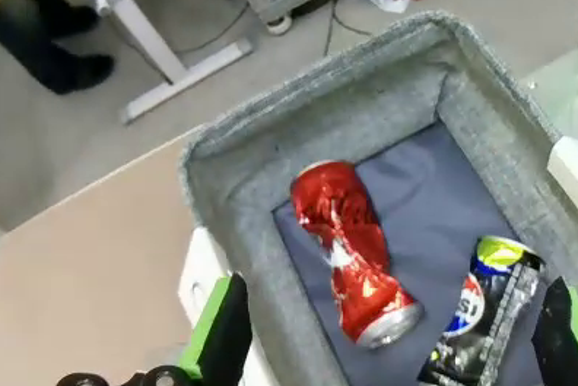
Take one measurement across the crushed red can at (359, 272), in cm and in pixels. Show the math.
Real size ≈ 13.3 cm
Edge pixels: (311, 167), (392, 341)
Size in pixels = √((392 − 311)² + (341 − 167)²) = 192 px
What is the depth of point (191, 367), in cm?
10.7
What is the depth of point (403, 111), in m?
0.415
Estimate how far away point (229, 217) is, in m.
0.399
